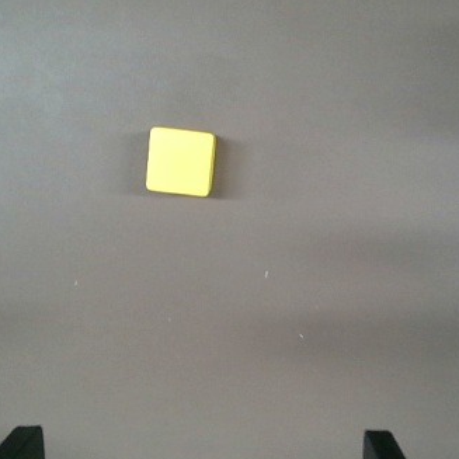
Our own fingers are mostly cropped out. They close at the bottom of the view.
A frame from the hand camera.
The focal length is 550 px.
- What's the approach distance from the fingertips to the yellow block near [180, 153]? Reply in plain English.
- Only counting the approach direction, the yellow block near [180, 153] is forward of the fingertip plane by 10.7 in.
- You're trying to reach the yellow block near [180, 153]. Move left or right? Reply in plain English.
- Relative to the gripper, the yellow block near [180, 153] is on the left.
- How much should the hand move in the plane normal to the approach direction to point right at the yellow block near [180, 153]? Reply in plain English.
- The sideways and vertical offset from the gripper's axis to the yellow block near [180, 153] is 1.4 in to the left and 4.0 in up.
